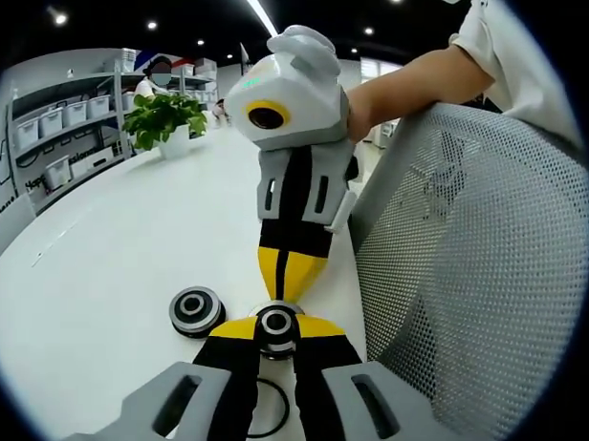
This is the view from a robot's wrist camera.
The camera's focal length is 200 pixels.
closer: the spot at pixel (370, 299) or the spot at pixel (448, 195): the spot at pixel (448, 195)
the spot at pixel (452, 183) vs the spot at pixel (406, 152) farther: the spot at pixel (406, 152)
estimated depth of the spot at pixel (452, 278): 113 mm
